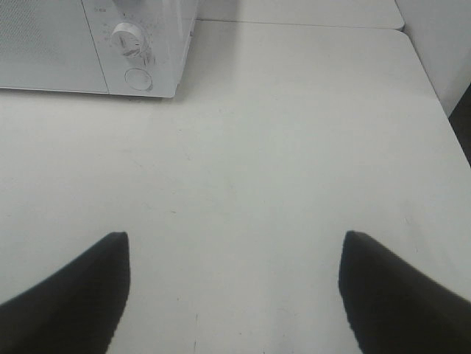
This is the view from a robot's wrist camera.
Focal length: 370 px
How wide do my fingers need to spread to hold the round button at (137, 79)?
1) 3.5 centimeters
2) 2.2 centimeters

1

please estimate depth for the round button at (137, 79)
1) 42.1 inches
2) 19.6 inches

2

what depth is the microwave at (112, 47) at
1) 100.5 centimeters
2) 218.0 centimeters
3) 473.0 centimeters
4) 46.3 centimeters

4

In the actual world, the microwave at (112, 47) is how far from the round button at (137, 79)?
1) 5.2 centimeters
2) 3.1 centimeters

1

